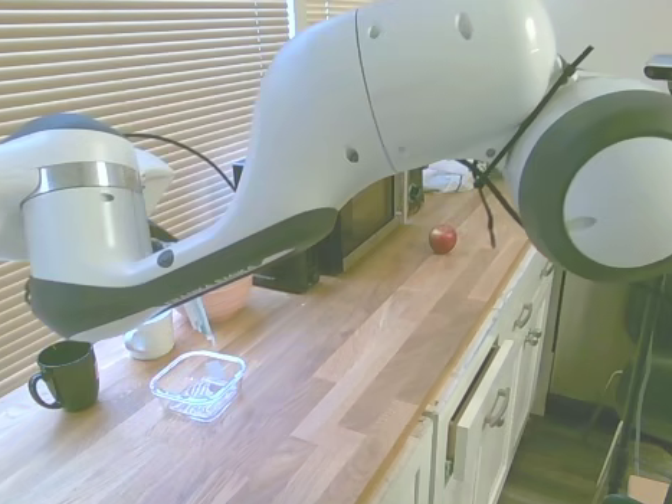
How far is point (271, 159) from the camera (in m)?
0.366
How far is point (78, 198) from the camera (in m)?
0.436
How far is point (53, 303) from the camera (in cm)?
43.7
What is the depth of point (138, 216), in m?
0.467
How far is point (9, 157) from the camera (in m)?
0.435
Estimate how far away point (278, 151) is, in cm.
36.3
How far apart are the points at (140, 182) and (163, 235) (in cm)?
27.0
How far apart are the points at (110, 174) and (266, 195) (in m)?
0.151
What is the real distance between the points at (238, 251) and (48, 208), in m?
0.162
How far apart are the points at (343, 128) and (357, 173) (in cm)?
3.4
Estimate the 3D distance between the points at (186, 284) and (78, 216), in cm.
10.3
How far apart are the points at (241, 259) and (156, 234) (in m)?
0.364
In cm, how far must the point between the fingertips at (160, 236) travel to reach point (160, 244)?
1.7
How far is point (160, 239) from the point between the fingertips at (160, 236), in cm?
2.2
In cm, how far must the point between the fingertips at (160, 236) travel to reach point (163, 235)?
2.4
